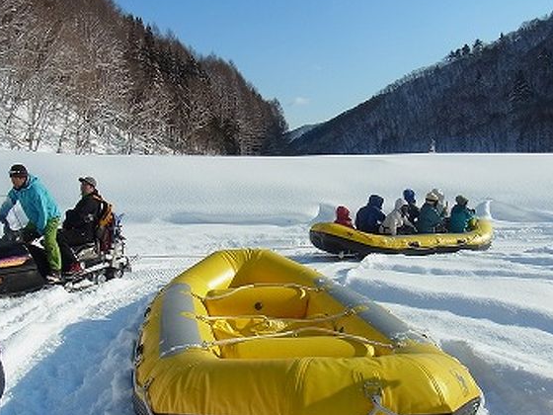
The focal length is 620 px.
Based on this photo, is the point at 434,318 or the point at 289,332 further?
the point at 434,318

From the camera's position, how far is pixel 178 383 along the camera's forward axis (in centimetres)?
280

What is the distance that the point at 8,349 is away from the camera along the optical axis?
453cm

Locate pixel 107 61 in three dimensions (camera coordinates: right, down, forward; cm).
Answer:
(-936, -804, 3408)

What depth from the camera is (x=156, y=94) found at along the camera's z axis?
40862 mm

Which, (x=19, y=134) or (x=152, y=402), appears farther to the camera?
(x=19, y=134)

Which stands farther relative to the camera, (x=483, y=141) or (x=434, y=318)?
(x=483, y=141)

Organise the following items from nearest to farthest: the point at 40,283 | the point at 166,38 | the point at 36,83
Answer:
the point at 40,283, the point at 36,83, the point at 166,38

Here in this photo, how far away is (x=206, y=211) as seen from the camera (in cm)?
1432

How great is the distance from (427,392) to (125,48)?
42.0m

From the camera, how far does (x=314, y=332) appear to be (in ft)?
14.4

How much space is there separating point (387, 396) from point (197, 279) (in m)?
2.69

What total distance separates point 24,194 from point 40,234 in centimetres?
46

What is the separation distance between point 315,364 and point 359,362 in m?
0.22

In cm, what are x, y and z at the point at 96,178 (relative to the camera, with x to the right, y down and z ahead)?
(-457, -74, 1559)

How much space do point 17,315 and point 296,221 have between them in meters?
9.07

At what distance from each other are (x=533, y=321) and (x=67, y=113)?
1158 inches

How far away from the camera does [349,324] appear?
4.14 meters

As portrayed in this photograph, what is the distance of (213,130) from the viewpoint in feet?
167

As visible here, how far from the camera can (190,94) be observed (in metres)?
47.6

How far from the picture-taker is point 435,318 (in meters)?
5.25

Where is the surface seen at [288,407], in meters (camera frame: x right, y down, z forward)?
(0.05, 0.84, 2.59)

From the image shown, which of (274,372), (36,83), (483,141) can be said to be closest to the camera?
(274,372)
